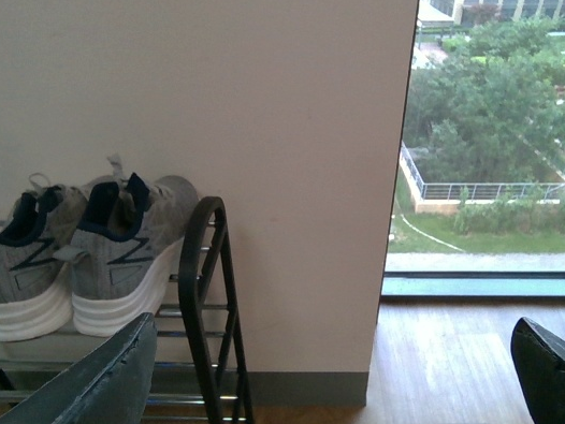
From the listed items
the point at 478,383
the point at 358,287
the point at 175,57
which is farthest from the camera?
the point at 478,383

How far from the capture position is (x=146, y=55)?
53.7 centimetres

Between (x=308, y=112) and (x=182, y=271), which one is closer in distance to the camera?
(x=182, y=271)

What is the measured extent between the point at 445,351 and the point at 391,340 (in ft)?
0.439

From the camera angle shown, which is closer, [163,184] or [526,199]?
[163,184]

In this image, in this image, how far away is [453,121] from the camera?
961 mm

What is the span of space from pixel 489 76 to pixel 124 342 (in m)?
0.996

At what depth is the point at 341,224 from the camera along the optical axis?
64.9 cm

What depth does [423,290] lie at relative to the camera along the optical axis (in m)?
1.183

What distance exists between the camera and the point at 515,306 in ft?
3.828

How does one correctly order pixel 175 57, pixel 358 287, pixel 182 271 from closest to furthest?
pixel 182 271
pixel 175 57
pixel 358 287

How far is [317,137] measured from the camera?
0.580 meters

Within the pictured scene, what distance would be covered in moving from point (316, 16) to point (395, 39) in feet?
0.325

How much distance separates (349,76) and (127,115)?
0.290 meters

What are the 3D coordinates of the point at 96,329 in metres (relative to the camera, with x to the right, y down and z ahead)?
(-0.189, 0.119, 0.434)

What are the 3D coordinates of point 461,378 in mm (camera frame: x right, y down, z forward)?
(420, 391, 966)

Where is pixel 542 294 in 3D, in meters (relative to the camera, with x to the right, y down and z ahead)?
(0.740, 0.234, 1.168)

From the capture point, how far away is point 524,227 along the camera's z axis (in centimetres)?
110.9

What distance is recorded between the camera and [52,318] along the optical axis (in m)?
0.444

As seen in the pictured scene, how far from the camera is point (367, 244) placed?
0.668 meters

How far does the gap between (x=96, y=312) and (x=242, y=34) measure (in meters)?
0.354

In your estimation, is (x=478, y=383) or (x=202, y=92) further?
(x=478, y=383)

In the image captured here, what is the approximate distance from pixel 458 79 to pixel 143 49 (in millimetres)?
664
